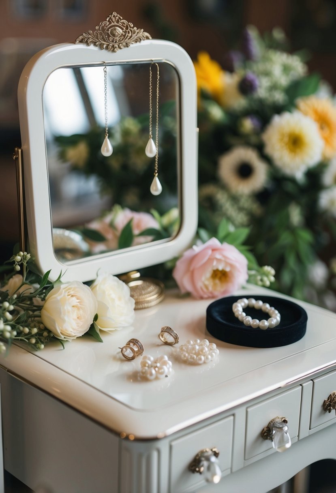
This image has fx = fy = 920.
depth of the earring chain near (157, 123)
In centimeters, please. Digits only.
117.2

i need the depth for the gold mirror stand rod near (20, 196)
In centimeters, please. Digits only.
103.6

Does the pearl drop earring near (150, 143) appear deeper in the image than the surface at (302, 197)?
No

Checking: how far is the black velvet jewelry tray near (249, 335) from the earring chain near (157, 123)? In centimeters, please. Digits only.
30.8

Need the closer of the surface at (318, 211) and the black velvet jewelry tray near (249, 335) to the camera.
black velvet jewelry tray near (249, 335)

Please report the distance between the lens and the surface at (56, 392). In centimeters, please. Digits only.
95.2

